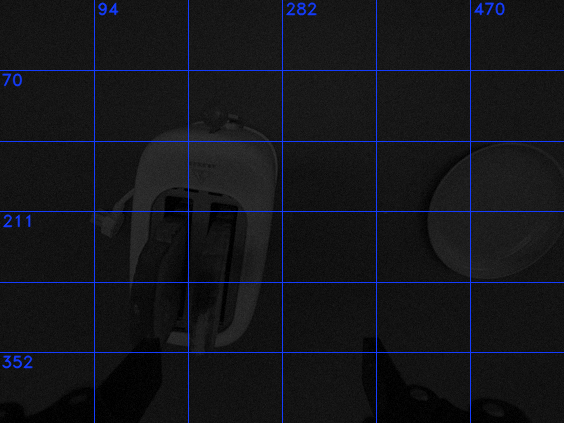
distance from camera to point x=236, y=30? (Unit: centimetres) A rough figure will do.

~42 cm

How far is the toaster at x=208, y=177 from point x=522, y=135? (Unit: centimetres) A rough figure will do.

~44 cm

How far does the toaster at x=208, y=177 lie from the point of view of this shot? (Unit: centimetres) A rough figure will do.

~30 cm

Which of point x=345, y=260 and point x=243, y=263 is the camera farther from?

Point x=345, y=260

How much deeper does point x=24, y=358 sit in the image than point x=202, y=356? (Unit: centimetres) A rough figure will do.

~26 cm

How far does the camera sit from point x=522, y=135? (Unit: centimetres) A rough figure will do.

~47 cm

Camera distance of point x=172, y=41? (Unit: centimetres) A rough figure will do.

~42 cm

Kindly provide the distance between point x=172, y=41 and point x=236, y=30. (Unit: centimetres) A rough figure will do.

~8 cm

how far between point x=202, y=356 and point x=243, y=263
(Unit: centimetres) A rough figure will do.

~9 cm

